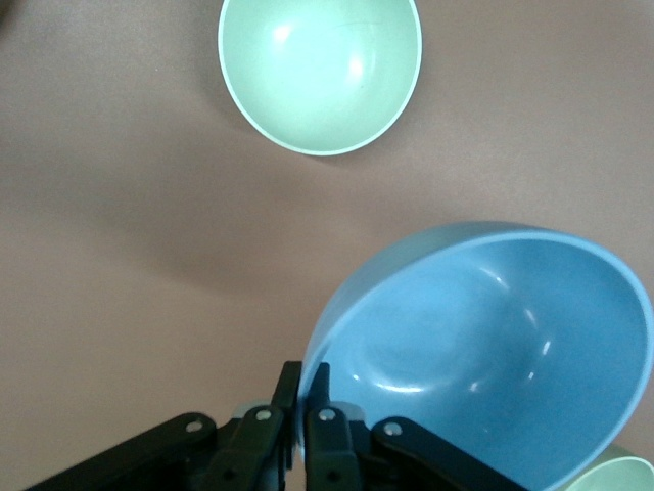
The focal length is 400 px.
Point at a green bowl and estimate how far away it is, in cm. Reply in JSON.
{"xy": [321, 72], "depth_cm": 30.6}
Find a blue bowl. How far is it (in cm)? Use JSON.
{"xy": [501, 335], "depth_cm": 18.6}
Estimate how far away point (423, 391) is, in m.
0.20
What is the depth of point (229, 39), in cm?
26.0
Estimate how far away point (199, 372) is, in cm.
38.7
